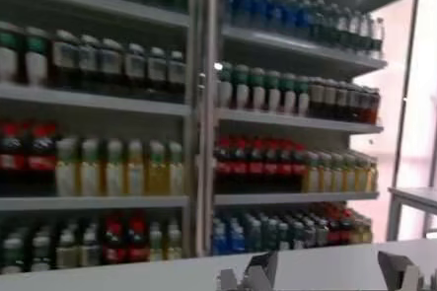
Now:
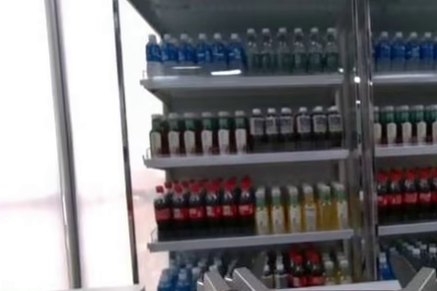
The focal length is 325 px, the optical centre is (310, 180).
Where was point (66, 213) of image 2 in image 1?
out of view
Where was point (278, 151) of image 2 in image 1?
[96, 93]
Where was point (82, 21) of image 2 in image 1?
out of view
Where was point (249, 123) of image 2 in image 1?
[52, 49]
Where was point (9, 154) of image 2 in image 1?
out of view
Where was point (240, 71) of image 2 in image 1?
out of view
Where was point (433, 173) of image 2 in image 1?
[282, 144]
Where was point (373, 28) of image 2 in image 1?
out of view
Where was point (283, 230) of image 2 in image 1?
[97, 192]
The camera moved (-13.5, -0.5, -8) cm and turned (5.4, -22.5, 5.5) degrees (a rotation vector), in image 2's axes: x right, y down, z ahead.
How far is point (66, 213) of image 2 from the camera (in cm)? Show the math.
Same point in image 1: out of view, so can't triangulate
Estimated depth ~ 176.9 cm
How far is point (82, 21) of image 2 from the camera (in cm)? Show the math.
Same point in image 1: out of view, so can't triangulate
Estimated depth ~ 179.4 cm
